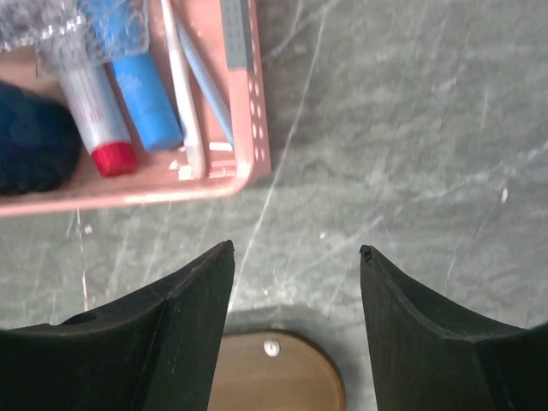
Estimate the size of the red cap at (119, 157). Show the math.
Physical span ≈ 2.7 cm
Endpoints: (96, 163), (133, 155)
Span in pixels = sqrt((133 - 96)^2 + (163 - 155)^2) = 38 px
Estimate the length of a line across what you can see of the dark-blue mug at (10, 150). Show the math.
Physical span ≈ 7.7 cm
Endpoints: (10, 85), (10, 193)
Span in pixels = 193 - 85 = 108 px
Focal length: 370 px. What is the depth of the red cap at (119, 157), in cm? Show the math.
Distance from the camera = focal length * physical span / span in pixels = 370 * 2.7 / 38 = 26.3 cm
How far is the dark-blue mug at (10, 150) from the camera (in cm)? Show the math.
Distance from the camera = focal length * physical span / span in pixels = 370 * 7.7 / 108 = 26.4 cm
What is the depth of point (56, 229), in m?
0.322
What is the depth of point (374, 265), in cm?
11.6
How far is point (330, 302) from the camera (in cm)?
28.2
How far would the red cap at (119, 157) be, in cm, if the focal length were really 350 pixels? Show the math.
Distance from the camera = focal length * physical span / span in pixels = 350 * 2.7 / 38 = 24.9 cm
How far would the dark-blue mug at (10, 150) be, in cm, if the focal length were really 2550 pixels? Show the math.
Distance from the camera = focal length * physical span / span in pixels = 2550 * 7.7 / 108 = 181.8 cm
